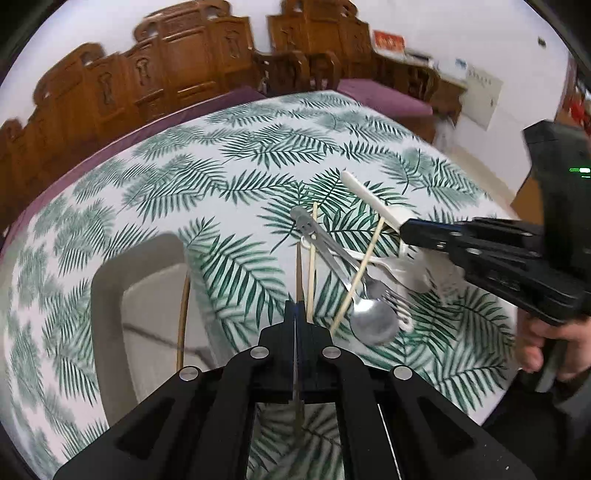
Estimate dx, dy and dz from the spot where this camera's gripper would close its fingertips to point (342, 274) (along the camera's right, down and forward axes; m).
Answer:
(0.049, -0.011, 0.096)

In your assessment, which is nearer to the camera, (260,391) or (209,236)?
(260,391)

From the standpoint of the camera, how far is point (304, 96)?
56.0cm

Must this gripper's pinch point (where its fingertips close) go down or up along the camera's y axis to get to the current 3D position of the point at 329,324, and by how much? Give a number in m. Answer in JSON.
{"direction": "down", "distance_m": 0.033}

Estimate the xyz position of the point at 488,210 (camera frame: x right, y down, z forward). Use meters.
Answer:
(0.347, -0.073, 0.292)

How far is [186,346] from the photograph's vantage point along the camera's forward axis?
0.186 m

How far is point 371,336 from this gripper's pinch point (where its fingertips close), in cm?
10.3

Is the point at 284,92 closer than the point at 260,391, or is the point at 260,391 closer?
the point at 260,391

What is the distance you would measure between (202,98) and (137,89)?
368 millimetres

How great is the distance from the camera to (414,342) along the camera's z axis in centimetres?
18.6

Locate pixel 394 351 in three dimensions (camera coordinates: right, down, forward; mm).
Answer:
(93, 94, 182)

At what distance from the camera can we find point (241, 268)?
0.780 feet

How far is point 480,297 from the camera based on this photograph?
20.6 cm

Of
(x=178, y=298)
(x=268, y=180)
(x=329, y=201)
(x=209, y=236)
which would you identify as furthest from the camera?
(x=268, y=180)

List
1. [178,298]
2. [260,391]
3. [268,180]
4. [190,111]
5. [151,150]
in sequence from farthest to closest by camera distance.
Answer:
[190,111] → [151,150] → [268,180] → [178,298] → [260,391]

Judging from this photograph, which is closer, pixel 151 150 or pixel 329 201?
pixel 329 201

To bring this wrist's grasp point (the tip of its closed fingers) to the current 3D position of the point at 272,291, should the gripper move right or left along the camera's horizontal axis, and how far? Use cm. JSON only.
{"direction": "left", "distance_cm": 2.3}

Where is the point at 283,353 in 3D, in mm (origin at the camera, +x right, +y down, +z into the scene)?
(-5, 41, 85)

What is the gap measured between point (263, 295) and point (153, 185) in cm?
29.4

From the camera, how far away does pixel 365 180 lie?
31.9 centimetres

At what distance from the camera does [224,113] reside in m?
0.501

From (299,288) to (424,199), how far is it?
0.236 metres

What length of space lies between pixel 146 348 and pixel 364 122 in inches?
22.58

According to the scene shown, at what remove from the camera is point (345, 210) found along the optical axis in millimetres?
284

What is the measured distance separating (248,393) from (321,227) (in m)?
0.210

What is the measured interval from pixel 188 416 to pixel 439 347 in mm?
225

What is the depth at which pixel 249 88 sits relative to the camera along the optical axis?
94.3cm
